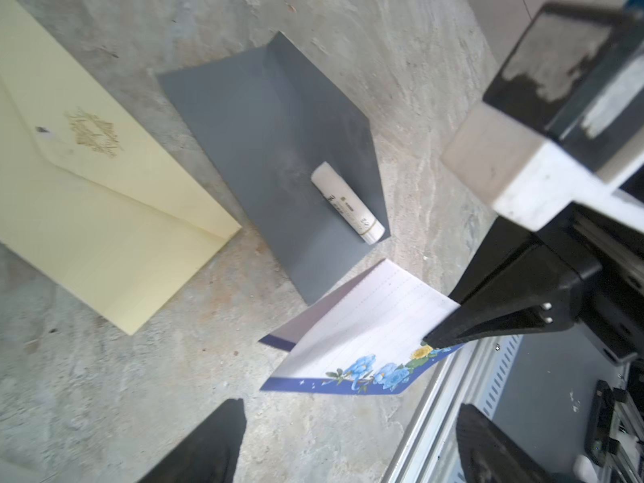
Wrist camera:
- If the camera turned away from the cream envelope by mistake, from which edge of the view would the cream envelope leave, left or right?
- left
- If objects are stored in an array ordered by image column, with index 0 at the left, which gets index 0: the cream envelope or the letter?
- the cream envelope
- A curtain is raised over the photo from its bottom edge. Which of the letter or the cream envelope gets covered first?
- the letter
